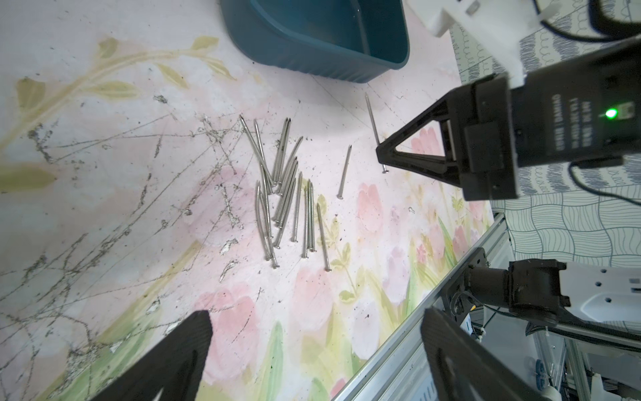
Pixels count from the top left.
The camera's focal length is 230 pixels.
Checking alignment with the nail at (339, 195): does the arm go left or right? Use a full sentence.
From the hand's current position, the nail at (339, 195) is to the right.
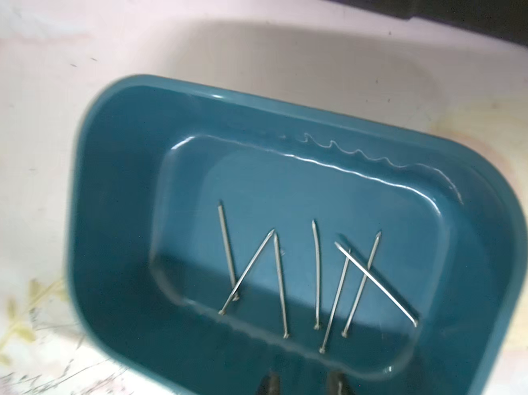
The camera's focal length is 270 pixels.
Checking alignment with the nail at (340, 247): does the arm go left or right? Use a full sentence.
From the hand's current position, the nail at (340, 247) is to the right.
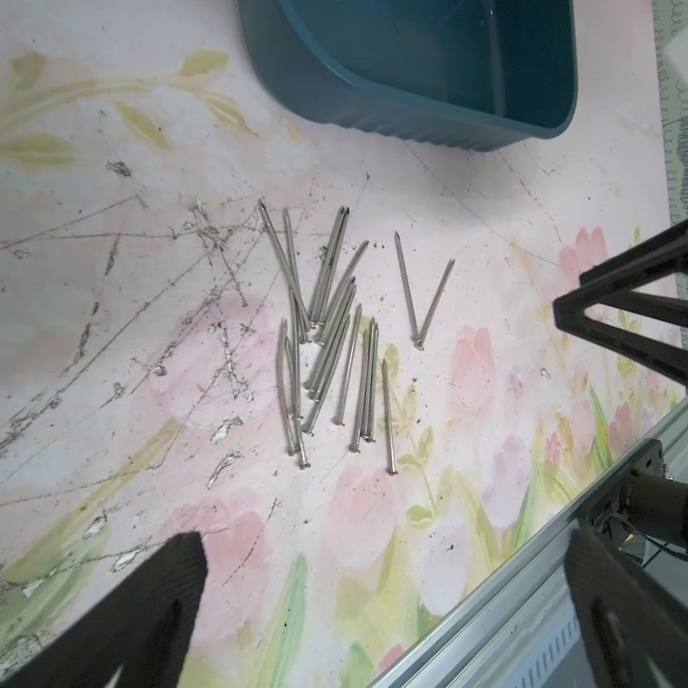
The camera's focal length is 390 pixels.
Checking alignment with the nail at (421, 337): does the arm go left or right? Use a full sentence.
From the hand's current position, the nail at (421, 337) is to the right.
